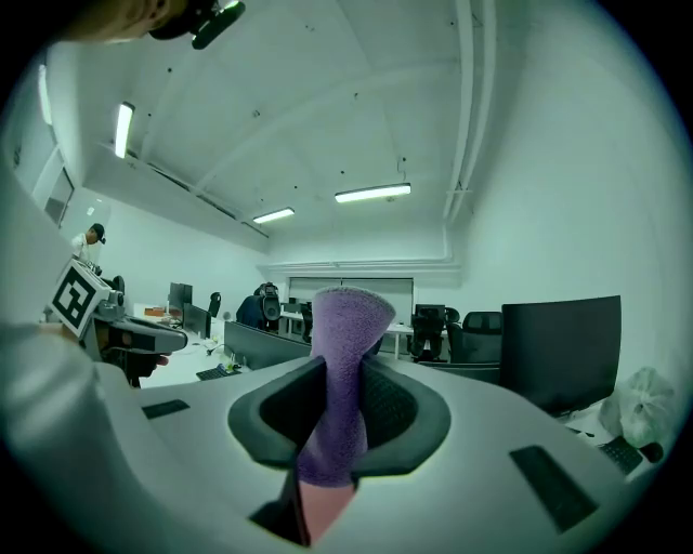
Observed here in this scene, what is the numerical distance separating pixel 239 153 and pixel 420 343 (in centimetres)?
425.8

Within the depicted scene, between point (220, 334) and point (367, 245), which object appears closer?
point (220, 334)

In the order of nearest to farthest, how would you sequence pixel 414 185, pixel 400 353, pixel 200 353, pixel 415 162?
1. pixel 200 353
2. pixel 415 162
3. pixel 414 185
4. pixel 400 353

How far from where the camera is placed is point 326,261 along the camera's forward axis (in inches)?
145.14

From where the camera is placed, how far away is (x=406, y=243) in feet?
10.815

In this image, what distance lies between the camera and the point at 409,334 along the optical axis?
273.2 cm

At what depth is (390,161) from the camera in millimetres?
2266

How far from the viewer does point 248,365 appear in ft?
2.645

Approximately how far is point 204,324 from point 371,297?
1.661 metres

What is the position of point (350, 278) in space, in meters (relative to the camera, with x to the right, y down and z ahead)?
(0.158, 0.125, 4.154)

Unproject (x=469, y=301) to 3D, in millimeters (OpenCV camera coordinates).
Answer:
(2205, 487, 2448)

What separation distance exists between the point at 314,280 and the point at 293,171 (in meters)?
2.836

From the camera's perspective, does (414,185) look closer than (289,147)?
No

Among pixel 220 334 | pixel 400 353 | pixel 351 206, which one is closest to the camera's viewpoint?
pixel 220 334

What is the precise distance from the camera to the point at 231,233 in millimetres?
3959

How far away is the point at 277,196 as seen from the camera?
338.4 cm

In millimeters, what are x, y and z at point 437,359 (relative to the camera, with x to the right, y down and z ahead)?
(1542, 1415, 2290)

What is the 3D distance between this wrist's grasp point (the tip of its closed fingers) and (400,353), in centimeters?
343.9

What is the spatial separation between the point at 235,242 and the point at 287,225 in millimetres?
1578

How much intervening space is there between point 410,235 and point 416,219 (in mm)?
391

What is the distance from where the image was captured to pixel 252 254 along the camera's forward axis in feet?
15.037

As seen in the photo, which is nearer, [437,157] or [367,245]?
[437,157]

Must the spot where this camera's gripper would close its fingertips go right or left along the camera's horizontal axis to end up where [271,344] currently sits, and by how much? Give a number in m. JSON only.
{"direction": "left", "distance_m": 0.363}

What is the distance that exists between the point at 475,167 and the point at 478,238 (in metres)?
1.100

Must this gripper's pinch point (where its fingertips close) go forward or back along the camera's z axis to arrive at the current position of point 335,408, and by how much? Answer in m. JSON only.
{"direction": "back", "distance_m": 0.020}

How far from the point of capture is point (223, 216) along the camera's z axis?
12.301 ft

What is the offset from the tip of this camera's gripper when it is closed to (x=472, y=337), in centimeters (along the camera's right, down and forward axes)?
(108.6, 48.0, 100.9)
